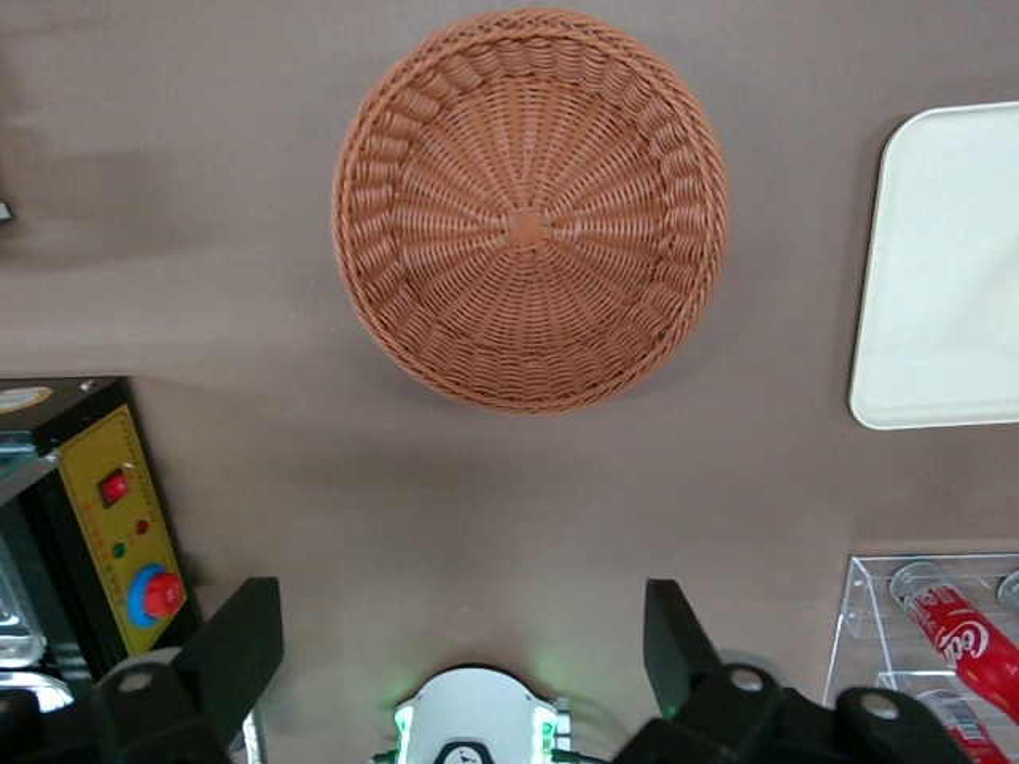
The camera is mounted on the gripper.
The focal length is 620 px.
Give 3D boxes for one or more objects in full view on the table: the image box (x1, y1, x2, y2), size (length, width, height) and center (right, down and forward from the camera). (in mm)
1. brown wicker basket: [333, 10, 728, 412]; [282, 279, 59]; [16, -119, 483] mm

